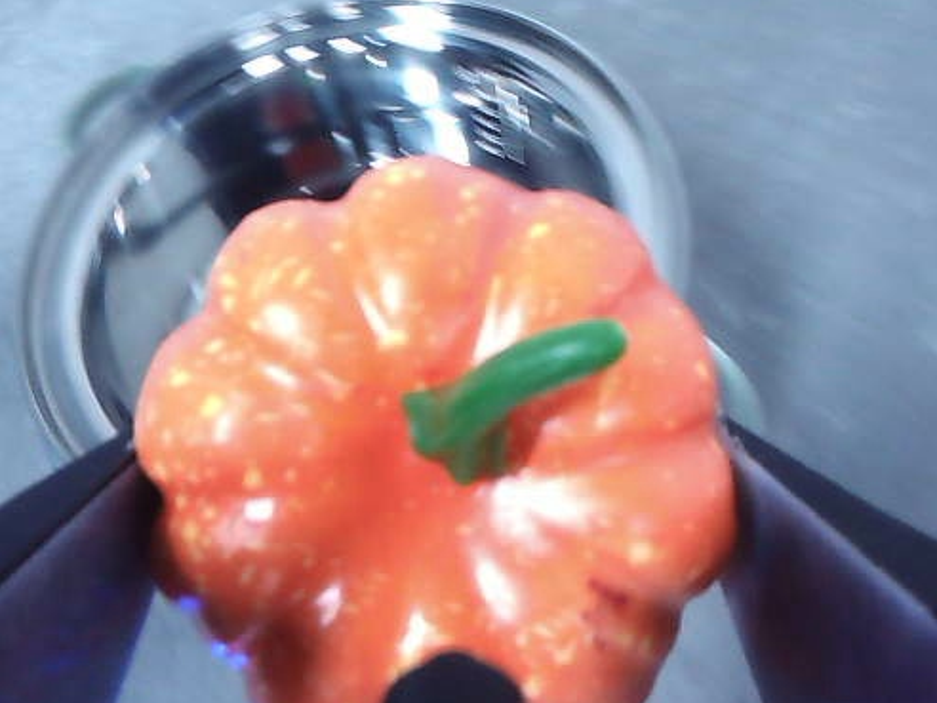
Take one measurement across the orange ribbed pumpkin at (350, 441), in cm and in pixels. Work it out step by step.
Actual span ≈ 6.5 cm
Edge pixels: (138, 441), (718, 441)
Apparent span = 718 − 138 = 580 px
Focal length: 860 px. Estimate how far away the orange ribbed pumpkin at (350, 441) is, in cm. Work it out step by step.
Depth = focal length × actual span ÷ apparent span = 860 × 6.5 ÷ 580 = 9.6 cm
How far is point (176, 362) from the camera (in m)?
0.096
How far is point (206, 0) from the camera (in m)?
0.607
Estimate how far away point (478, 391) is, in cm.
8.5
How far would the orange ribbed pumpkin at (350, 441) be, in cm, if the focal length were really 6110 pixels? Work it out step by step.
Depth = focal length × actual span ÷ apparent span = 6110 × 6.5 ÷ 580 = 68.5 cm
